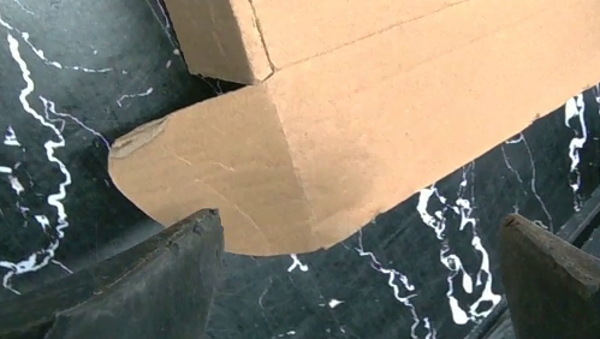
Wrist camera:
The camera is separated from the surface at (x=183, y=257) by 0.12 metres.
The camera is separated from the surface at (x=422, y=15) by 0.17 metres.
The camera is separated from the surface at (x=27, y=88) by 0.18 metres.
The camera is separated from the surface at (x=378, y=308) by 0.28 metres.
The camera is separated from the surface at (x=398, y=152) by 0.18 metres.
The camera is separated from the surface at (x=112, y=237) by 0.20 metres.
